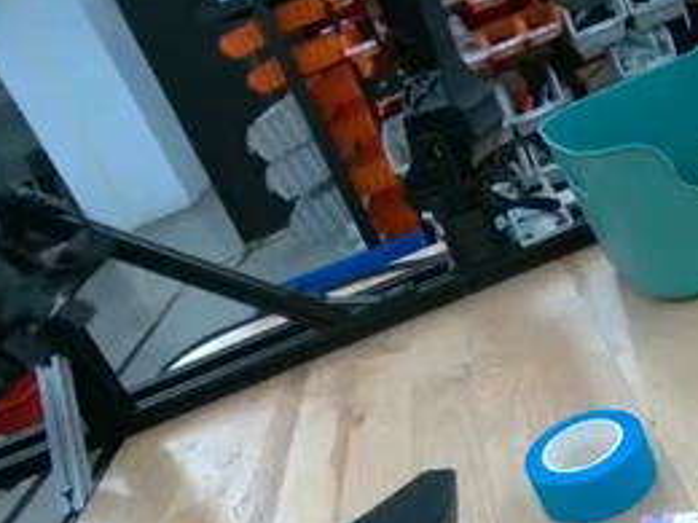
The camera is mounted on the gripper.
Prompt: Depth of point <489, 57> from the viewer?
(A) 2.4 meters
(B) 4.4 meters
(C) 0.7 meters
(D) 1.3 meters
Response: (A) 2.4 meters

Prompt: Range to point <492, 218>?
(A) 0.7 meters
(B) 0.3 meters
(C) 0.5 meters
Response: (A) 0.7 meters

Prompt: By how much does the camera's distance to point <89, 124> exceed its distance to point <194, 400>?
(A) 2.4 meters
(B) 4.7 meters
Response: (B) 4.7 meters

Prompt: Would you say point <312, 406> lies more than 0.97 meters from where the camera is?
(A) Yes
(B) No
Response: (B) No

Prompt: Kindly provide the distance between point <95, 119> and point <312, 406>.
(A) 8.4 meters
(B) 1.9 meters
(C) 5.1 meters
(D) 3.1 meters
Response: (C) 5.1 meters

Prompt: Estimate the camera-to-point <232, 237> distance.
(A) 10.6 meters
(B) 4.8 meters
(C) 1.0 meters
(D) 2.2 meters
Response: (B) 4.8 meters

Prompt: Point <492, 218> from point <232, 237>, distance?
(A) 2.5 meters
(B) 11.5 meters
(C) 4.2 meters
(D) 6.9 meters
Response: (C) 4.2 meters

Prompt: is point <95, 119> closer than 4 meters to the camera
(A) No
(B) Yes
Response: (A) No

